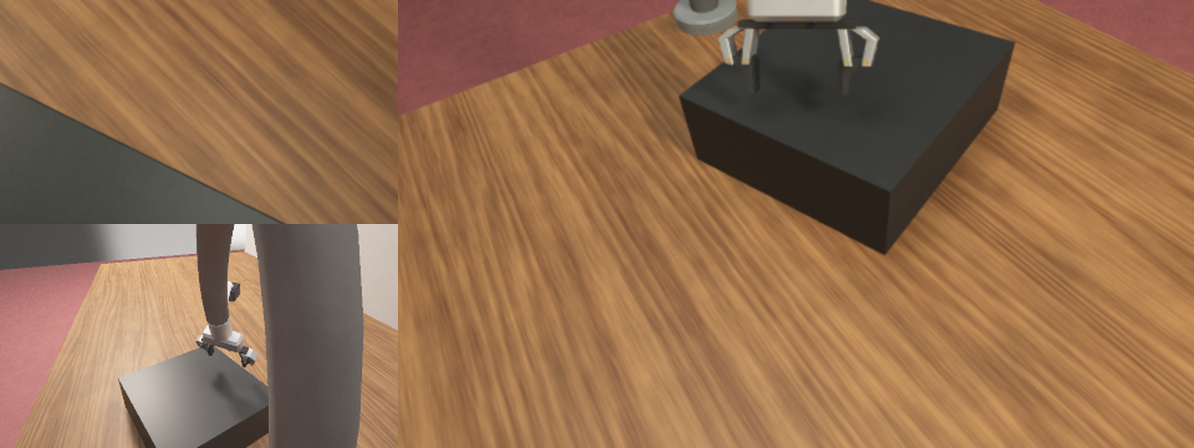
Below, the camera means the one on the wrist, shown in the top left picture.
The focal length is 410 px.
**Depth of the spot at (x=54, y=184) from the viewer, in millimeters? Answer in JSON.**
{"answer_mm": 155}

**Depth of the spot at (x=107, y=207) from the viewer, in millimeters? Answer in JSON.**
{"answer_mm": 155}

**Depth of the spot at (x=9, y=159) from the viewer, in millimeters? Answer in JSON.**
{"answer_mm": 155}

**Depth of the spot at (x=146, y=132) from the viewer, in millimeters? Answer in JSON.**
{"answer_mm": 252}

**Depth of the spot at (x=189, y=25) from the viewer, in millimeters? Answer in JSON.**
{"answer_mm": 274}

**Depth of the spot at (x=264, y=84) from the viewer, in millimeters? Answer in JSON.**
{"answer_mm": 269}

